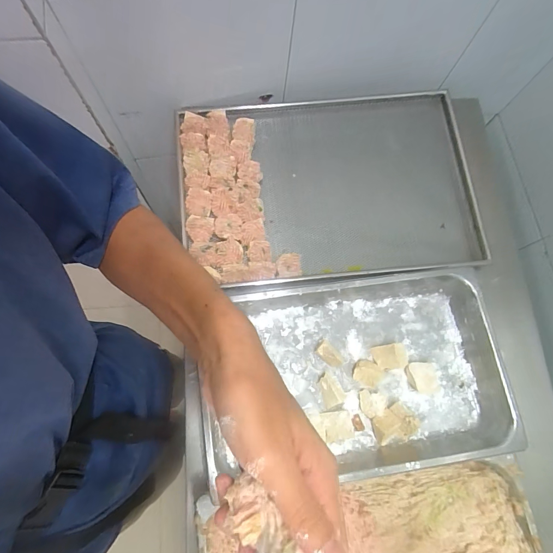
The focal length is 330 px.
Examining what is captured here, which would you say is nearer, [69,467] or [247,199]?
[69,467]

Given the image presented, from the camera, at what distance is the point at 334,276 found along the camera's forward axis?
2.095 ft

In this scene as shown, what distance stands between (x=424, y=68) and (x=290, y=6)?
0.390 metres

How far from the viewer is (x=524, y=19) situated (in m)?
0.777

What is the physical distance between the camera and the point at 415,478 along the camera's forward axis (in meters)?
0.534

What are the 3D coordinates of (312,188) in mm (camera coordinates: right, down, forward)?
(77, -190, 735)

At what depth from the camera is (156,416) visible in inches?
19.21

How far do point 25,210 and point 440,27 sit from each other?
35.61 inches

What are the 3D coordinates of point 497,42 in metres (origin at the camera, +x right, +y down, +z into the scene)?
(0.505, -0.537, 0.820)

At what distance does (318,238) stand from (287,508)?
1.897 ft

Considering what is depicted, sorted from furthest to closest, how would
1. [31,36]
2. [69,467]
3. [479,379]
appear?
[479,379] > [31,36] > [69,467]

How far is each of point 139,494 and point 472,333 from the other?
0.678m

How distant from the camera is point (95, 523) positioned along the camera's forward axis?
379 millimetres

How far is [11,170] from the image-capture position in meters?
0.216

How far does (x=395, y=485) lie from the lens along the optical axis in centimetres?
53.0

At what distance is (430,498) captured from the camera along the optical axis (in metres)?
0.507

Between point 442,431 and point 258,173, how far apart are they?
0.621 m

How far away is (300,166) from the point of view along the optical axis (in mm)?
739

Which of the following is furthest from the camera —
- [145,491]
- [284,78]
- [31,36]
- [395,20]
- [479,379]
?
[284,78]

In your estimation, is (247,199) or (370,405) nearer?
(370,405)

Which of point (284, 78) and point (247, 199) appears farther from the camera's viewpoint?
point (284, 78)

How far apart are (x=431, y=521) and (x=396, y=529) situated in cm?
5.4

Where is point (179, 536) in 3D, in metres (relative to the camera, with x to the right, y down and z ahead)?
(-0.468, 1.249, 1.468)
